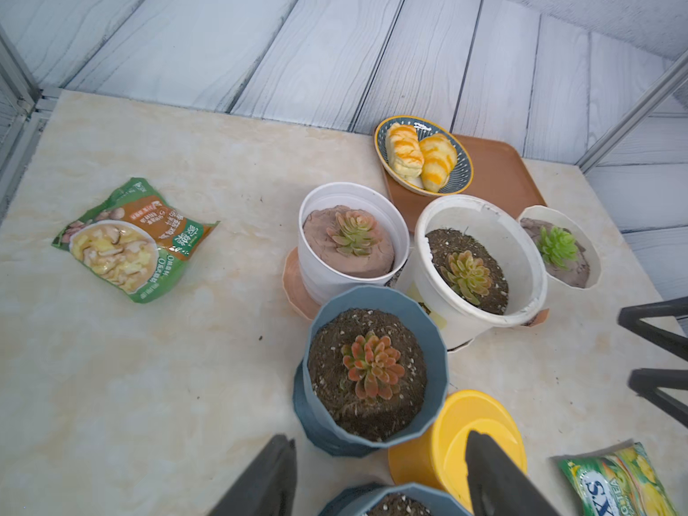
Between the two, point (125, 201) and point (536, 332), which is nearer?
point (125, 201)

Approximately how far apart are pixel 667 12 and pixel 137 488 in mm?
1046

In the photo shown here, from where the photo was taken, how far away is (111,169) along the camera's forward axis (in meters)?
0.455

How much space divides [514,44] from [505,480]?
0.688 m

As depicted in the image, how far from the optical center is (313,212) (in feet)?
1.145

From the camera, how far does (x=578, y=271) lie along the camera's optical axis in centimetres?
38.3

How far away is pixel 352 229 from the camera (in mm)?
334

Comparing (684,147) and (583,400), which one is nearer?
(583,400)

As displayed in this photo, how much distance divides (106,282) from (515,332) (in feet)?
1.835

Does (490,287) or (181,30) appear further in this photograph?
(181,30)

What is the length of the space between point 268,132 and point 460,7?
0.371 meters

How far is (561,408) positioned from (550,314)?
0.147 metres

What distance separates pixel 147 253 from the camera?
14.99 inches

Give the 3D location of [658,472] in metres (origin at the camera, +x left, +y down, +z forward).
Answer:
(-0.464, 0.296, 0.382)

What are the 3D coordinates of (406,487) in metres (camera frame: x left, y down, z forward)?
(-0.050, 0.170, 0.225)

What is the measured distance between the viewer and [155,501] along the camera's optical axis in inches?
11.02

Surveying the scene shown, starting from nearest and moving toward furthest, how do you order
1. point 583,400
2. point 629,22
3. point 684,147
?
point 583,400, point 629,22, point 684,147

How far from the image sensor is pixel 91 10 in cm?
43.8

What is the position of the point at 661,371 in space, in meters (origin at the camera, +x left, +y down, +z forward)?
(-0.211, 0.070, 0.175)

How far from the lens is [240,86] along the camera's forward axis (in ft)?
1.728

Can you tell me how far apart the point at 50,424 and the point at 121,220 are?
21.0cm

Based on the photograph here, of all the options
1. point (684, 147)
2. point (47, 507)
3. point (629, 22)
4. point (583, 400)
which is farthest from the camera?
point (684, 147)

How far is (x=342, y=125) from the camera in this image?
1.982 ft
